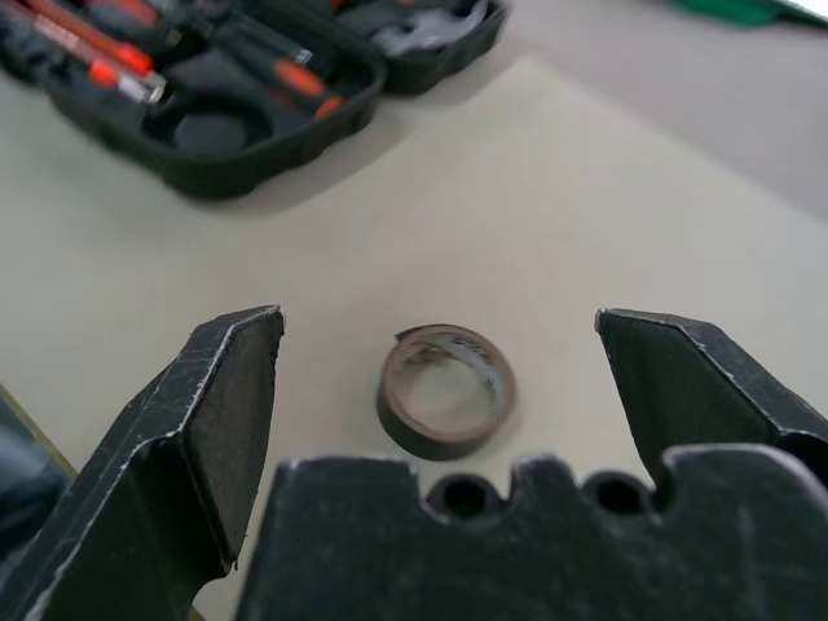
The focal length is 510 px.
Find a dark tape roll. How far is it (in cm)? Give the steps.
Location: (430, 343)
Opposite edges: (381, 372), (510, 415)
Size in the image = √((510 - 381)² + (415 - 372)²) = 136 px
Physical size ≈ 5.1 cm
Distance = focal length · physical size / size in the image = 510 · 5.1 / 136 = 19.1 cm
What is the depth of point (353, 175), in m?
0.268
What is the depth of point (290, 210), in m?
0.245
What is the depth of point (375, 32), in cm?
32.3
